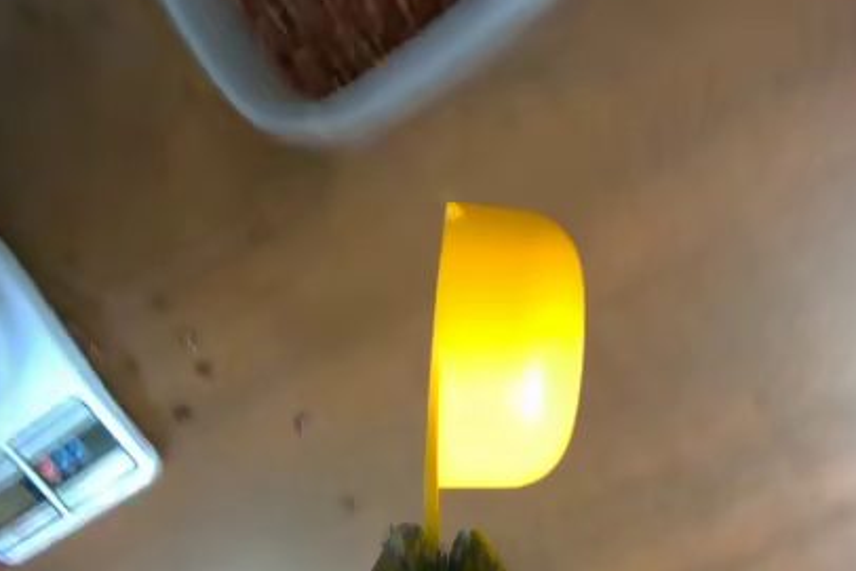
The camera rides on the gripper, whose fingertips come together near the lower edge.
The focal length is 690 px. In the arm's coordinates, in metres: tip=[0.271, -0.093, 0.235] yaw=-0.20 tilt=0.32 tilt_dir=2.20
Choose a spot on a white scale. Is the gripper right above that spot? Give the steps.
White scale: pixel (55, 460)
Going straight down, the gripper lands at: (574, 278)
Offset right in the image ≈ -0.300 m
Offset up in the image ≈ -0.121 m
Image right, in the arm's axes = (cos(yaw), sin(yaw)) = (cos(-0.20), sin(-0.20)) = (0.980, -0.199)
Image up, in the arm's axes = (-sin(yaw), cos(yaw)) = (0.199, 0.980)
Move = offset right × image right + offset up × image up = -0.300 × (0.980, -0.199) + (-0.121) × (0.199, 0.980) = (-0.318, -0.059) m
New position = tip + move = (0.271, -0.093) + (-0.318, -0.059) = (-0.047, -0.152) m
Distance to move = √((-0.318)² + (-0.059)²) = 0.323 m
Lined up (within 0.02 m)? 0.323 ≥ 0.02, so no
